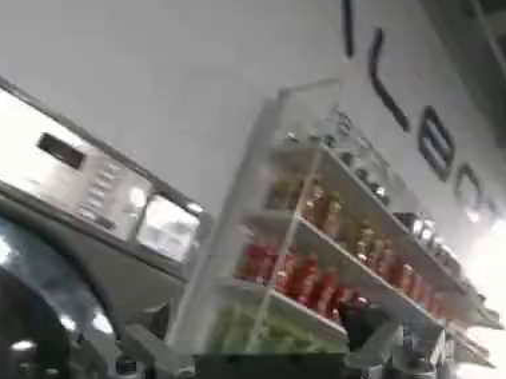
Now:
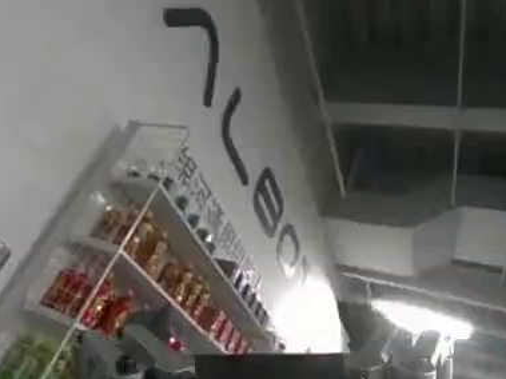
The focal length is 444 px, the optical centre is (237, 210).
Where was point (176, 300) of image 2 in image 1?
[360, 259]
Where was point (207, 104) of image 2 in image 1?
[350, 54]
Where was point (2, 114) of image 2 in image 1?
[169, 110]
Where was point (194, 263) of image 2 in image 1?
[371, 219]
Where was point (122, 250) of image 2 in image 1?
[298, 216]
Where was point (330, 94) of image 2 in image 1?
[490, 5]
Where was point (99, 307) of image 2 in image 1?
[287, 274]
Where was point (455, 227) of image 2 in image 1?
out of view
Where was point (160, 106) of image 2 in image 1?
[305, 67]
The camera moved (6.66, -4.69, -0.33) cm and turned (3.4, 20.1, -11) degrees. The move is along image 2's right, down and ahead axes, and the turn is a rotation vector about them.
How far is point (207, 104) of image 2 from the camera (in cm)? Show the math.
Match in image 1: (350, 54)
Lens distortion: small
Without the rotation = (350, 54) rotated by (-3.4, -20.1, 11) degrees = (216, 96)
Parallax in x = 216 − 207 = 9 px, too small to triangulate
Estimated depth ≈ 277.0 cm
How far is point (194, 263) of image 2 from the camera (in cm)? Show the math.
Match in image 1: (371, 219)
Lens distortion: small
Without the rotation = (371, 219) rotated by (-3.4, -20.1, 11) degrees = (206, 254)
Parallax in x = 206 − 194 = 12 px
Pixels from centre = 206 − 237 = -31 px
Depth = (focal length × move right − pixels from centre × move ahead) ÷ parallax = (444 × 6.66 − (-31) × (-0.33)) ÷ 12 = (2957.04 − 10.23) ÷ 12 = 2946.81 ÷ 12 = 245.6 cm
